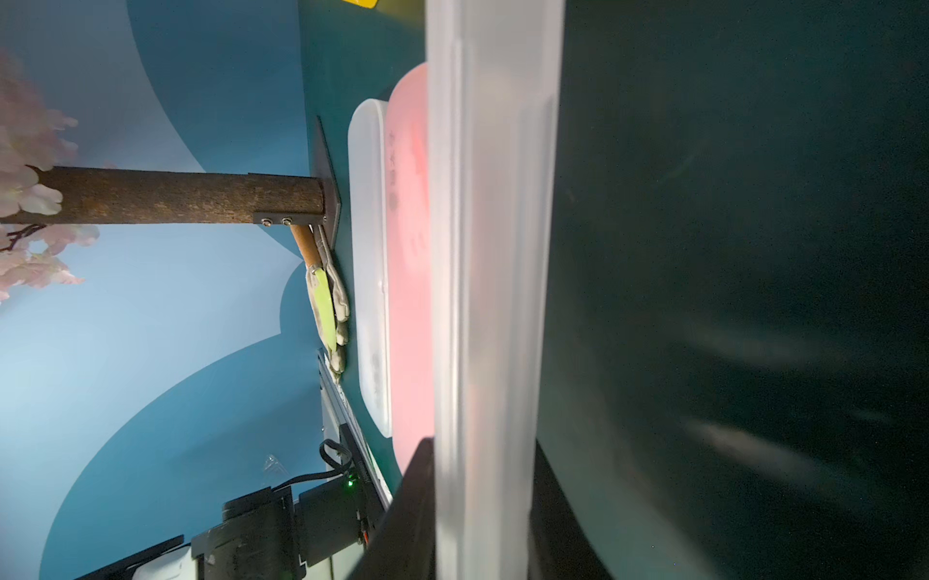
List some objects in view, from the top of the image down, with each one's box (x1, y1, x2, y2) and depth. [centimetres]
- white plastic container: [348, 99, 392, 437], 21.5 cm
- yellow object: [307, 267, 337, 353], 42.3 cm

